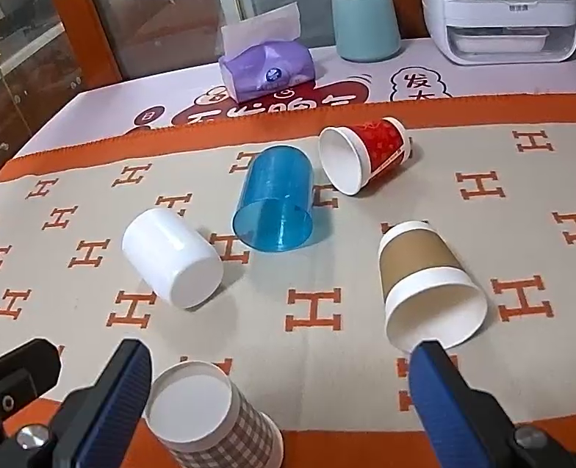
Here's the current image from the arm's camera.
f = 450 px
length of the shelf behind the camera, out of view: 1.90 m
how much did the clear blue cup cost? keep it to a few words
can't tell from the photo
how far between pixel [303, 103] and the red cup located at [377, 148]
24.2 centimeters
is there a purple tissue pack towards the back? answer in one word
yes
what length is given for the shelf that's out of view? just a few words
1.90 m
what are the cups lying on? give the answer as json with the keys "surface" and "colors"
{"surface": "patterned tablecloth or mat", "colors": ["beige", "orange"]}
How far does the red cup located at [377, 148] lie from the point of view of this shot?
43.5 centimeters
